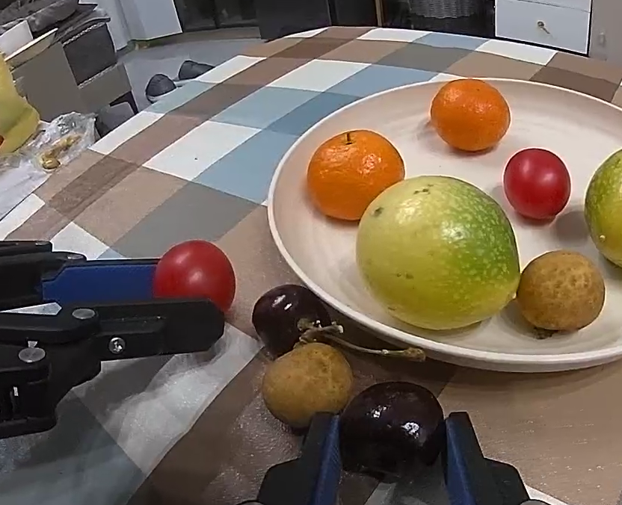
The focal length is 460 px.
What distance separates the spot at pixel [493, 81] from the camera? Roughly 275 mm
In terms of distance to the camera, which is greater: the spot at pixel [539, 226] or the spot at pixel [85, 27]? The spot at pixel [85, 27]
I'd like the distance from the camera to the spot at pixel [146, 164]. Roughly 361 mm
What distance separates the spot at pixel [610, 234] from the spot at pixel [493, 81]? Roughly 164 mm
